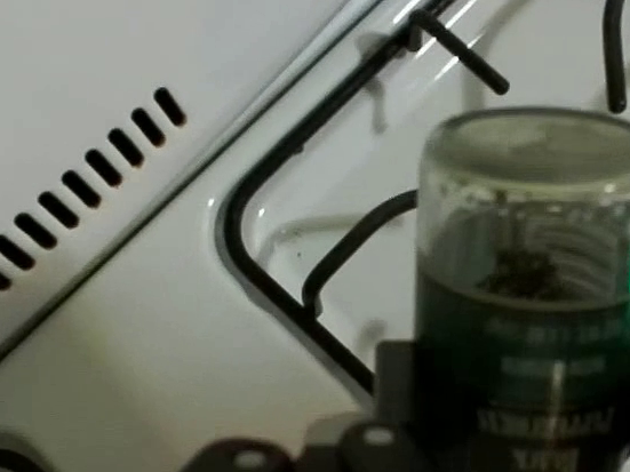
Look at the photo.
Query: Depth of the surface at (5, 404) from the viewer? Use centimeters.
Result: 33 cm.
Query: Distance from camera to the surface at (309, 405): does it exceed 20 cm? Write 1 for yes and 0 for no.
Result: 1
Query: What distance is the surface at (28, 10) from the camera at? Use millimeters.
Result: 262 mm.
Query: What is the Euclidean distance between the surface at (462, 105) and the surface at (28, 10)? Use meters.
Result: 0.18 m.
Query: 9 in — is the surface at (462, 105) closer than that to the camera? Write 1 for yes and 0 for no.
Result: 0
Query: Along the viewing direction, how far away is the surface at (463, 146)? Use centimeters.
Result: 15 cm.
